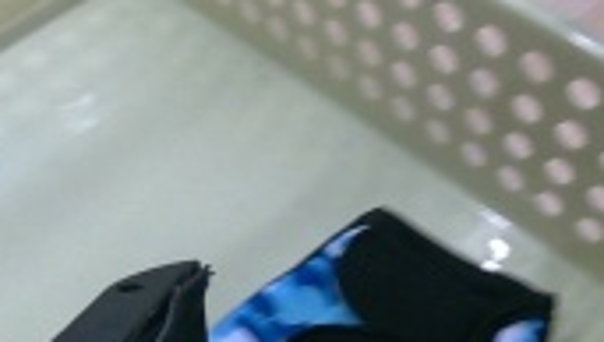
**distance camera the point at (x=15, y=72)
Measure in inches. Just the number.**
12.6

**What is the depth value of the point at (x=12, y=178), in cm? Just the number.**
28.8

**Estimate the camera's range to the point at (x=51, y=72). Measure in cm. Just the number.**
31.8

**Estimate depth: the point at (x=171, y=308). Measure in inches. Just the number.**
3.3

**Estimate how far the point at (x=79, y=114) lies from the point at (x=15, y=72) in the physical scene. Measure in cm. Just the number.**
3.7

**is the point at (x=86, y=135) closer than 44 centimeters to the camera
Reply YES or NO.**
YES

